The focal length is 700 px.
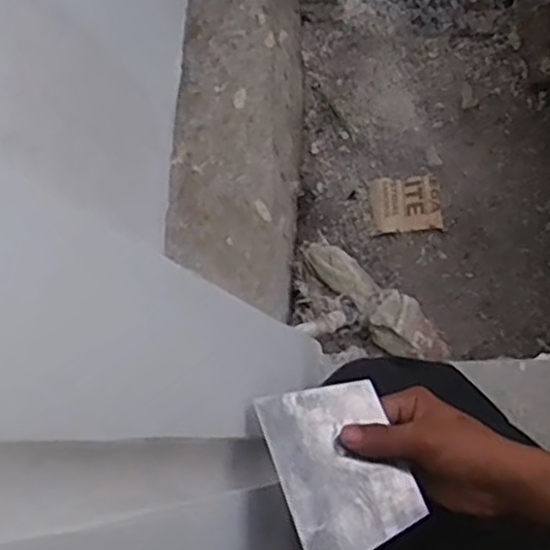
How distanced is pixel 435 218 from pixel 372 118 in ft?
0.665

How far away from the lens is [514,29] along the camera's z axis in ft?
3.554

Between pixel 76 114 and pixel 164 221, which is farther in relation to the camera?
pixel 164 221

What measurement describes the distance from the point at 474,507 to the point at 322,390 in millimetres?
135

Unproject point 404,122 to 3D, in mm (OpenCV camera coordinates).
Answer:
(206, -243, 1084)

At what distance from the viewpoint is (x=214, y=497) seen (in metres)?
0.500

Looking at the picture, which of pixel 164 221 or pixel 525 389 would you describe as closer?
pixel 525 389

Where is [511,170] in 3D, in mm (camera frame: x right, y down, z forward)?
(364, -161, 1039)

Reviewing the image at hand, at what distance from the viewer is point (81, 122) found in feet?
2.279

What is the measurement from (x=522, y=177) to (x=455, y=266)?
0.594 feet

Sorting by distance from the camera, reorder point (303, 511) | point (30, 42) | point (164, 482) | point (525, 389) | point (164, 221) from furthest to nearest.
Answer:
point (164, 221) > point (525, 389) > point (30, 42) > point (303, 511) > point (164, 482)

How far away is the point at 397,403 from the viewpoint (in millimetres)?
538

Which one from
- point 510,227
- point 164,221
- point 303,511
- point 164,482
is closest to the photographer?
point 164,482

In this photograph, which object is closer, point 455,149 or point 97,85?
point 97,85

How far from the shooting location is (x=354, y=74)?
111.8 cm

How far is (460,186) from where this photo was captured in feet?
3.403

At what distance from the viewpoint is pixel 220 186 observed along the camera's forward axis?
35.57 inches

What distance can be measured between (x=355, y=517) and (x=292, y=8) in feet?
2.707

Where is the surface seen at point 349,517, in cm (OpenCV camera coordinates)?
(5.1, 15.9, 48.8)

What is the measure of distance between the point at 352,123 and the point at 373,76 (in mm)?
92

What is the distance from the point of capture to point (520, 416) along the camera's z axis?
0.715 metres

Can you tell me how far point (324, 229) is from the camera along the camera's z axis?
1051 mm

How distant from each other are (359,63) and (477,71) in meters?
0.197
